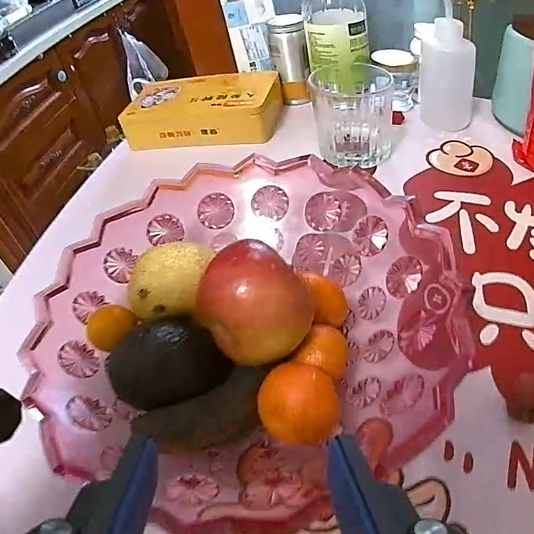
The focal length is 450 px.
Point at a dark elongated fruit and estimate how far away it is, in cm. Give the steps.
Location: (197, 417)
Endpoints: (199, 396), (223, 445)
Apparent span = √((223 - 199)² + (445 - 396)²) = 55 px
Physical span ≈ 3.1 cm
Distance from the camera = focal length · physical span / apparent span = 450 · 3.1 / 55 = 25.4 cm
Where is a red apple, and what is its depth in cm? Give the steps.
Location: (254, 302)
Endpoints: (215, 255), (291, 354)
Apparent span = √((291 - 215)² + (354 - 255)²) = 125 px
Physical span ≈ 6.7 cm
Distance from the camera = focal length · physical span / apparent span = 450 · 6.7 / 125 = 24.1 cm
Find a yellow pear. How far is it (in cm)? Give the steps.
Location: (163, 276)
Endpoints: (153, 317), (180, 241)
Apparent span = √((180 - 153)² + (317 - 241)²) = 81 px
Physical span ≈ 5.2 cm
Distance from the camera = focal length · physical span / apparent span = 450 · 5.2 / 81 = 28.9 cm
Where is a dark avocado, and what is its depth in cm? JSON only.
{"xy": [163, 367], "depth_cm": 25.1}
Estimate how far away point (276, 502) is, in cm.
19.1
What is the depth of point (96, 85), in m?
1.394
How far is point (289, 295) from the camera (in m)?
0.227
